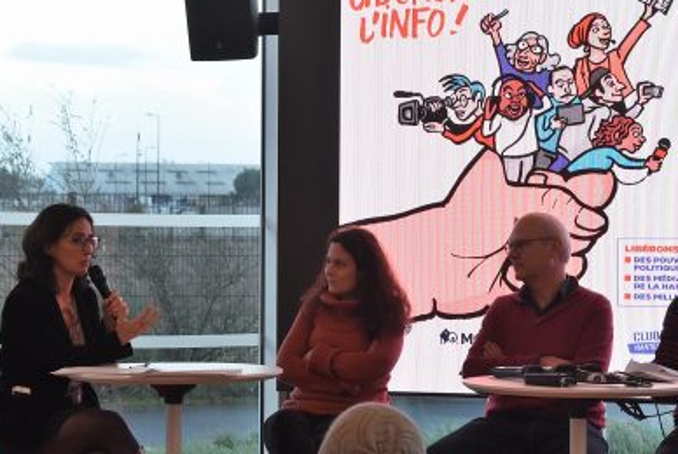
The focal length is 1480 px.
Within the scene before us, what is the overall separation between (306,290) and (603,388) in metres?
1.55

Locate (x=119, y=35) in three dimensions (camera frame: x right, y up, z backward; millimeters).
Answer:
(-869, 758, -5853)

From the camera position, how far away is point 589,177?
553 centimetres

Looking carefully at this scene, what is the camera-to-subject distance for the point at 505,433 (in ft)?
17.0

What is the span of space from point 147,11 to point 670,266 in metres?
2.27

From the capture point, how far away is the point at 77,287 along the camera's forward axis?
5231 mm

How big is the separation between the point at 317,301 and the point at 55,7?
5.13ft

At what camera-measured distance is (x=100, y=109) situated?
583cm

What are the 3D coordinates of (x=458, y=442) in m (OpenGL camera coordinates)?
(0.42, -0.76, -5.20)

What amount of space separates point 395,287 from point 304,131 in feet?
2.34

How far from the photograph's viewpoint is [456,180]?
557 centimetres

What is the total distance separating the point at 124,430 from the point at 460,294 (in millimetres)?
1376

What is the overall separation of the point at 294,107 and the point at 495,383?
157 cm

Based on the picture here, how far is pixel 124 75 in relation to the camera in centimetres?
585

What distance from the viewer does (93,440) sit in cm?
496

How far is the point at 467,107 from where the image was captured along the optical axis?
5.59 meters

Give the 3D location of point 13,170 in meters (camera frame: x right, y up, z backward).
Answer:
(-1.26, 0.22, -5.70)

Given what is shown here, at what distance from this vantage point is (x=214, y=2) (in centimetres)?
561
